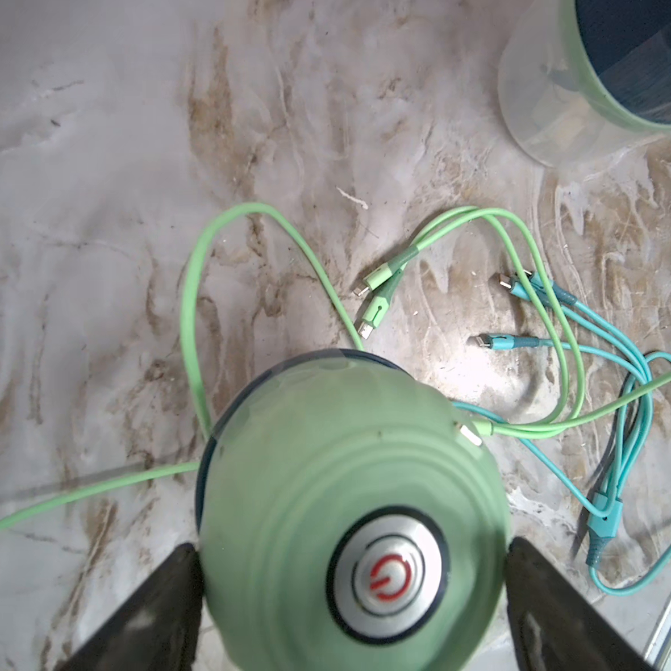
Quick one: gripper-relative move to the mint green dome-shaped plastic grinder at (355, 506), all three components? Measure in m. Right by 0.000m; up by 0.026m; back by 0.008m.
